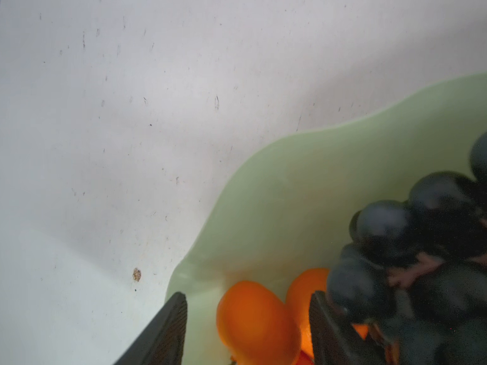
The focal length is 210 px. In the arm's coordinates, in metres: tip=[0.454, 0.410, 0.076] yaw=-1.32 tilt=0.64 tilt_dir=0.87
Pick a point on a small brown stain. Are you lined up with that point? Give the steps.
Small brown stain: pixel (136, 275)
Where the gripper would land if lowered vertically: (265, 265)
Error right in the picture ~ -0.117 m
Error up in the picture ~ -0.026 m
Picture right, in the arm's axes = (cos(yaw), sin(yaw)) = (cos(-1.32), sin(-1.32)) = (0.248, -0.969)
Picture up, in the arm's axes = (-sin(yaw), cos(yaw)) = (0.969, 0.248)
Move = error right * picture right + error up * picture up = -0.117 * (0.248, -0.969) + (-0.026) * (0.969, 0.248) = (-0.054, 0.107) m
Target = tip + move = (0.454, 0.410) + (-0.054, 0.107) = (0.400, 0.517) m
Length of the move = sqrt((-0.054)**2 + 0.107**2) = 0.120 m
Lined up (within 0.02 m)? 0.120 >= 0.02, so no
